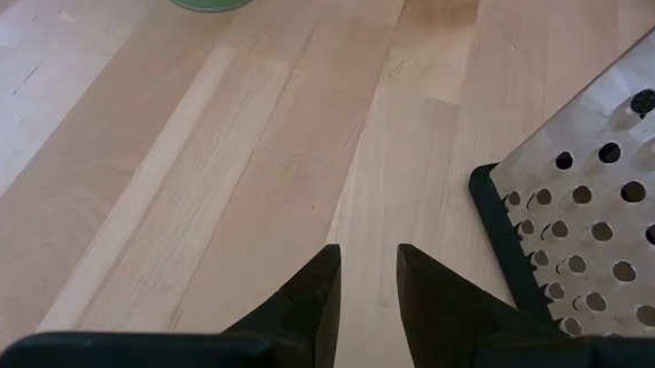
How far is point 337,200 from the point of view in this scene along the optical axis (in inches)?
6.69

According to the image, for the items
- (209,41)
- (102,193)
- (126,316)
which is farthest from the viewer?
(209,41)

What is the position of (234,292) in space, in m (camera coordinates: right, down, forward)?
(-0.038, 0.044, 0.148)

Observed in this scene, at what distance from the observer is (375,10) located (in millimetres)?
231

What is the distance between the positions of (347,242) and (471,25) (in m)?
0.167

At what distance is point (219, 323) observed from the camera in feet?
0.467

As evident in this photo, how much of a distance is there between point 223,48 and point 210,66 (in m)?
0.015

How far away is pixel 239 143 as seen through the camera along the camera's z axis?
0.180m

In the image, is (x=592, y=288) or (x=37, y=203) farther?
(x=37, y=203)

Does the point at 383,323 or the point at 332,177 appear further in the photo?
the point at 332,177

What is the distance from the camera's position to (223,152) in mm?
177

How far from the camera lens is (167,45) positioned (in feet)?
0.674

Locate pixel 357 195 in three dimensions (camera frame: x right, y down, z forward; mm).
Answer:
(14, 5, 172)

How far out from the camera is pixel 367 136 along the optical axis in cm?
18.8

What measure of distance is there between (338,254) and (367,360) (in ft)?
0.217

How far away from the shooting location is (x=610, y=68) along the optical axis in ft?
0.347

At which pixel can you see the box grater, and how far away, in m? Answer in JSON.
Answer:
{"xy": [602, 236], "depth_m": 0.114}

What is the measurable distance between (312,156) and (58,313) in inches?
4.78
